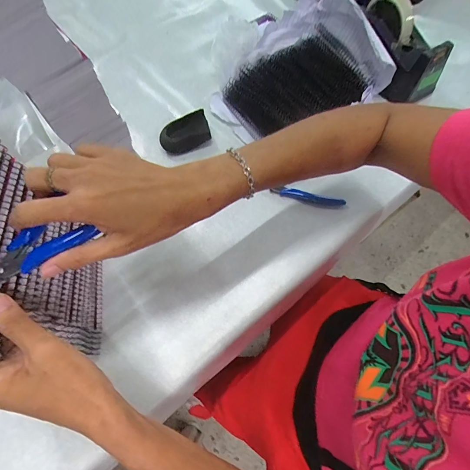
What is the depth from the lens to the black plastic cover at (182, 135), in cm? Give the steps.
Edge pixels: (161, 145), (208, 123)
Real size parallel to the image plane ≈ 9.1 cm
Apparent size = √((208 − 161)² + (145 − 123)²) = 52 px
Focal length ≈ 300 px
Distance from the camera = focal length × real size ÷ apparent size = 300 × 9.1 ÷ 52 = 52.5 cm
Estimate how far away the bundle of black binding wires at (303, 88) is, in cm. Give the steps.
Edge pixels: (232, 113), (350, 54)
Real size parallel to the image plane ≈ 23.7 cm
Apparent size = √((350 − 232)² + (113 − 54)²) = 132 px
Distance from the camera = focal length × real size ÷ apparent size = 300 × 23.7 ÷ 132 = 53.9 cm
